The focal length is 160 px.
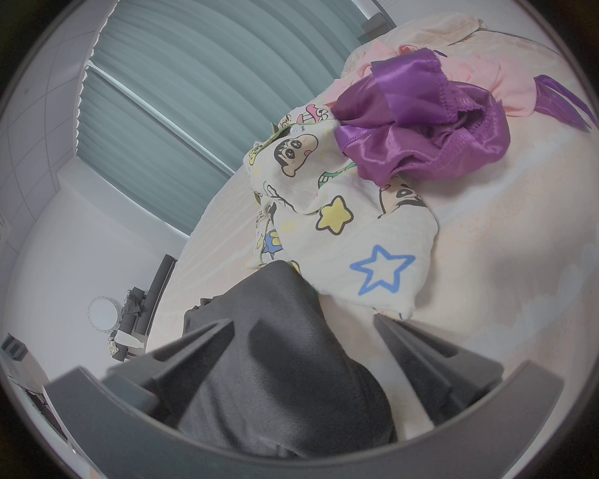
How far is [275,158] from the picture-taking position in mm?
148

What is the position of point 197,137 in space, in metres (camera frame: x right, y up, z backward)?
(-0.964, 0.970, -1.213)

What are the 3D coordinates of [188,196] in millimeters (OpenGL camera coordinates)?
(-1397, 553, -1767)

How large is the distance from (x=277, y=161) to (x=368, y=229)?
0.368 ft

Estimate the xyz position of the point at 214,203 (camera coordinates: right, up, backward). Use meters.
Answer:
(-0.613, 0.268, -1.082)

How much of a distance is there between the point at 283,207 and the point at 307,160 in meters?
0.06

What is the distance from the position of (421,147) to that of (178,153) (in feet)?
6.57

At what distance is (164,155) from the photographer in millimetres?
1306

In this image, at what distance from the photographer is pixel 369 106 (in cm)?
10.2

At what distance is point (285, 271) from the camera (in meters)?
0.11

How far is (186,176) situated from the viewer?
1542 millimetres

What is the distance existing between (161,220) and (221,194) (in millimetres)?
1904

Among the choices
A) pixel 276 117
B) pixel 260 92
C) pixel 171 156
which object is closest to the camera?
pixel 260 92

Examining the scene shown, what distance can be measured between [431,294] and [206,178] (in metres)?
2.01

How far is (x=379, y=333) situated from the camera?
0.07m

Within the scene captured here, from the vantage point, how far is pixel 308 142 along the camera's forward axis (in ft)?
0.49

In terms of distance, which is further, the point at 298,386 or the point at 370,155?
the point at 370,155

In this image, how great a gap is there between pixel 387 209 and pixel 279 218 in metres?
0.10

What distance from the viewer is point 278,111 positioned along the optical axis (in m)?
1.09

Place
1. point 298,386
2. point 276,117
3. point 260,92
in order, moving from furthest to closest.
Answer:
point 276,117
point 260,92
point 298,386

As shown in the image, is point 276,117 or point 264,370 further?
point 276,117

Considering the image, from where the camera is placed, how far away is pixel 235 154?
1395 mm

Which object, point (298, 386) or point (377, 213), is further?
point (377, 213)
